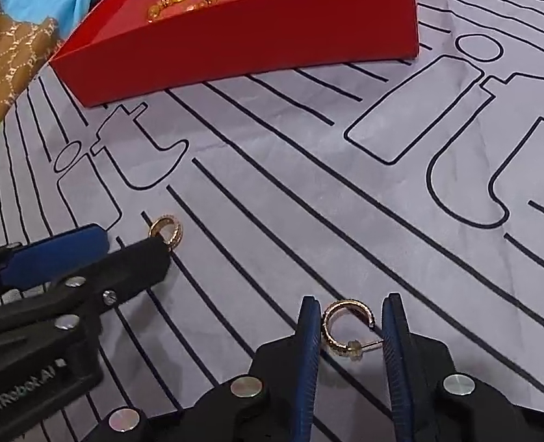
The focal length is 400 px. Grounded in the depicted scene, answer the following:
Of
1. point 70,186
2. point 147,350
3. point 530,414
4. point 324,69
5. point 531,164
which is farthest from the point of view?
point 70,186

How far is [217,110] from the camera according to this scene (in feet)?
0.705

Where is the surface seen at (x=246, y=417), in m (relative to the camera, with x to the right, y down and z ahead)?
(-0.006, 0.039, 0.074)

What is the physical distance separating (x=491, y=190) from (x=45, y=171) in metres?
0.275

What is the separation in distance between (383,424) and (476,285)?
5.6cm

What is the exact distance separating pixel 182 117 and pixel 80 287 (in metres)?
0.134

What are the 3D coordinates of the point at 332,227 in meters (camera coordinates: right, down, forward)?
(0.023, 0.002, 0.155)

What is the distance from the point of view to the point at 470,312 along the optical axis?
12.0 cm

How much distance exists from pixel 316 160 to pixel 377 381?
0.316 feet

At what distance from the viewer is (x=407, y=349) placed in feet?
0.293

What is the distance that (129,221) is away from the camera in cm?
19.7

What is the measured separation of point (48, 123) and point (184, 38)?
0.165 m

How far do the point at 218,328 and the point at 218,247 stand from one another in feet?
0.116

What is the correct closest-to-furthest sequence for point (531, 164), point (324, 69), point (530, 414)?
point (530, 414) → point (531, 164) → point (324, 69)

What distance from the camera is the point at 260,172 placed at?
0.596ft

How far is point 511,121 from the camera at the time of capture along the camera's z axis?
0.149 meters

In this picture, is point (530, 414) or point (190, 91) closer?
point (530, 414)

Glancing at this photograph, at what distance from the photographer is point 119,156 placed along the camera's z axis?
22.7 centimetres

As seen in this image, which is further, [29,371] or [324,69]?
[324,69]

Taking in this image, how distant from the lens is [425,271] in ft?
0.436

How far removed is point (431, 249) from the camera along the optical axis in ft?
0.446

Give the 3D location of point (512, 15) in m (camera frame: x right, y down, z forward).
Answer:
(0.136, -0.123, 0.183)

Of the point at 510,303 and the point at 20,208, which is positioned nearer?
the point at 510,303
